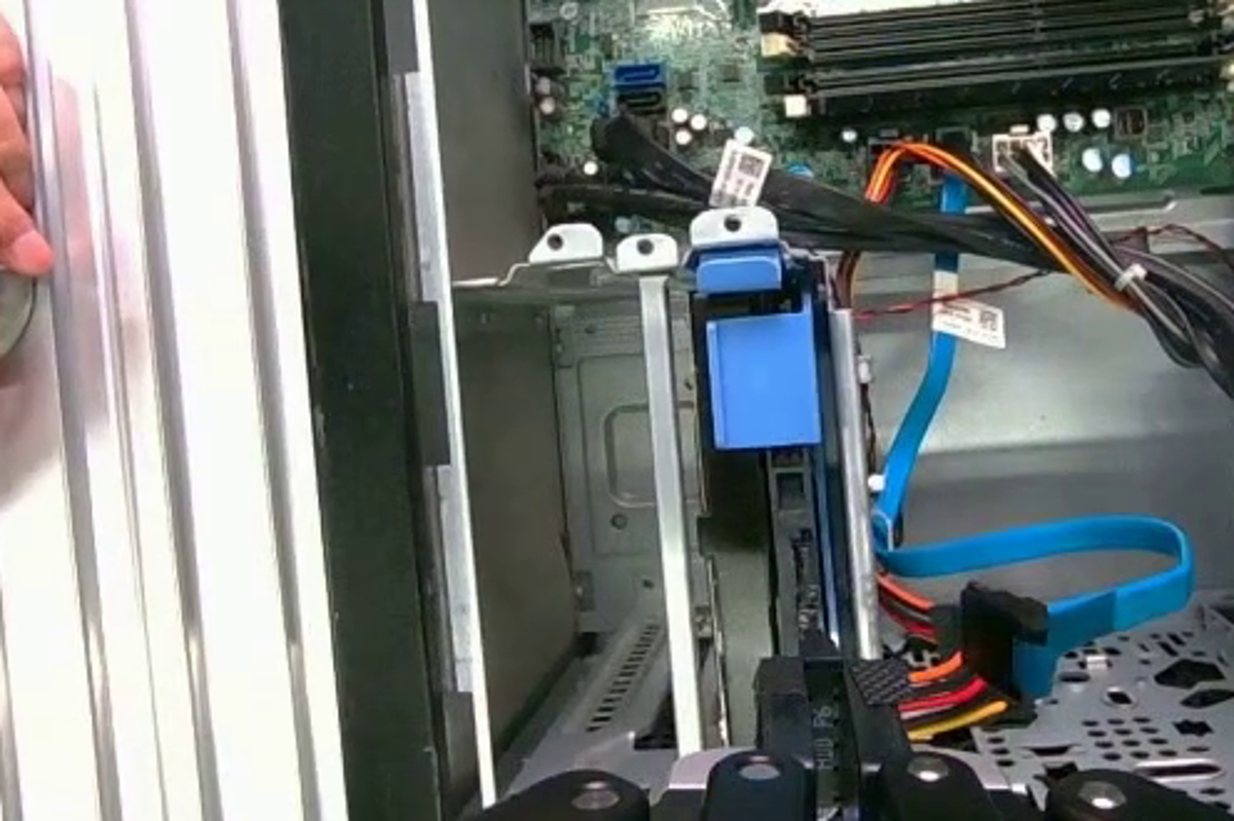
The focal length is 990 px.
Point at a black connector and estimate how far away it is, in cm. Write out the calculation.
Location: (998, 618)
Endpoints: (987, 679), (1009, 592)
Apparent size = √((1009 - 987)² + (679 - 592)²) = 90 px
Actual size ≈ 1.5 cm
Distance = focal length · actual size / apparent size = 990 · 1.5 / 90 = 16.5 cm
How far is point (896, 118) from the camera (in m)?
0.34
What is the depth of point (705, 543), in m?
0.20
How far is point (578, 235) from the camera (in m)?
0.20
